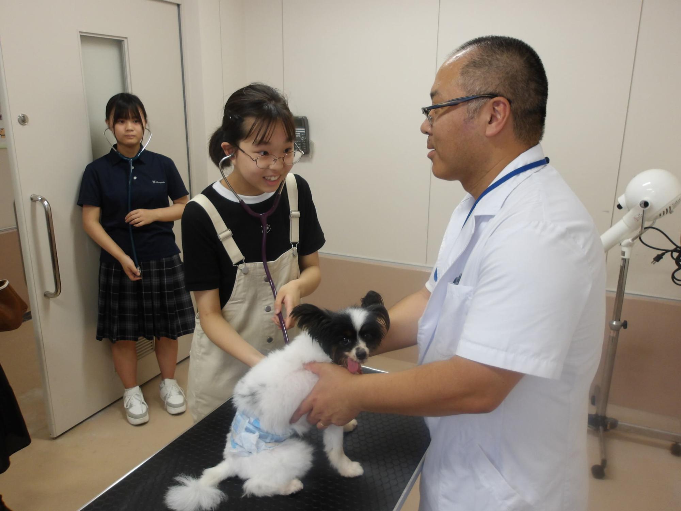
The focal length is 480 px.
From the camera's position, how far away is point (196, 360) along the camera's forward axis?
5.02ft

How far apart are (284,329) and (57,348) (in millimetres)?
1739

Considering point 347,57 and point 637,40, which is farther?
point 347,57

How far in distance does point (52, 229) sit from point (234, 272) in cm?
134

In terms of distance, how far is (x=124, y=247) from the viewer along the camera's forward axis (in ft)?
8.23

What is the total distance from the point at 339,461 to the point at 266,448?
0.56 ft

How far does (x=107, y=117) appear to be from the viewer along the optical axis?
2.39 meters

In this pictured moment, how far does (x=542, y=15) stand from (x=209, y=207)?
2.09m

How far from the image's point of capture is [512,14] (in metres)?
2.51

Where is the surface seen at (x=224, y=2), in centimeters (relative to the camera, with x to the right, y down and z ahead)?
(-73, -160, 304)

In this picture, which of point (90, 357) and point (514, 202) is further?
point (90, 357)

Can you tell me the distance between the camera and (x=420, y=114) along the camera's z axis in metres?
2.83

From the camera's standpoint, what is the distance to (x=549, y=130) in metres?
2.57

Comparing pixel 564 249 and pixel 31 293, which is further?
pixel 31 293

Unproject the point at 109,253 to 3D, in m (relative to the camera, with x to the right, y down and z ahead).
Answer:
(-1.19, -0.01, 2.47)

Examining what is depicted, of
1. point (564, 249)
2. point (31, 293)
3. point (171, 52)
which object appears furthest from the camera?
point (171, 52)

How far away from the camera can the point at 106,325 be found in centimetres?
257

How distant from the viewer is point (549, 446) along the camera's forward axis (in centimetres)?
99

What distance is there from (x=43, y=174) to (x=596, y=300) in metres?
2.35

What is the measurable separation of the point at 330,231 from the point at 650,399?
2.12 m

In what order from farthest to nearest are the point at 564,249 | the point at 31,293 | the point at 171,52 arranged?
the point at 171,52 → the point at 31,293 → the point at 564,249

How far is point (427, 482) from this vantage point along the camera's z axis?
1.18 m

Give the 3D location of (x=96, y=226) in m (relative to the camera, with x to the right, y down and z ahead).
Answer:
(-1.22, -0.14, 2.40)
